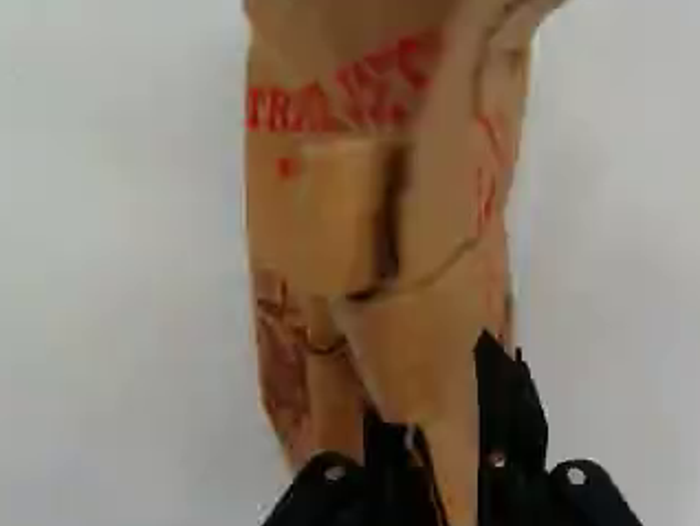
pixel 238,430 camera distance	43 cm.
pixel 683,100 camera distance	39 cm.
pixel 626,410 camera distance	44 cm.
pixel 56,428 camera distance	43 cm.
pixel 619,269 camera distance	42 cm.
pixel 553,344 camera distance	43 cm.
